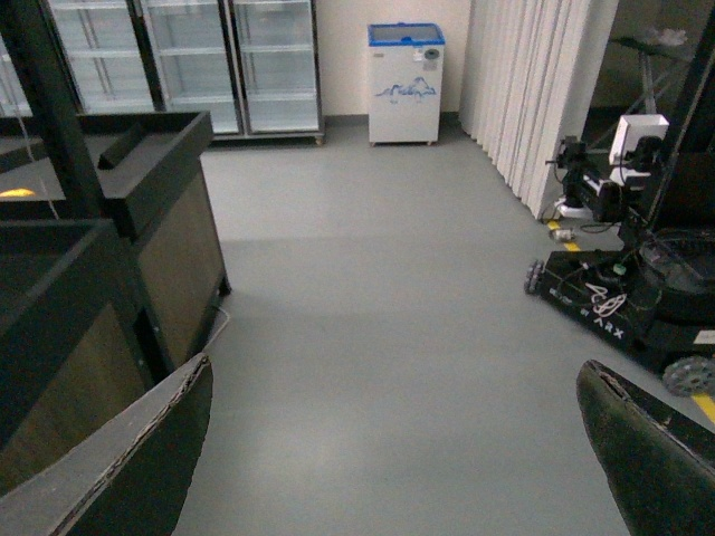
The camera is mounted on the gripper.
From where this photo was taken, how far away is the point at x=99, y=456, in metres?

0.068 metres

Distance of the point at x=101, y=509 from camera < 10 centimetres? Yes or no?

yes

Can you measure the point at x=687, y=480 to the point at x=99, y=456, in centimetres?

9.3 centimetres

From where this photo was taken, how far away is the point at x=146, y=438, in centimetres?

7.3 centimetres

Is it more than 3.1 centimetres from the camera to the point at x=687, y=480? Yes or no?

yes

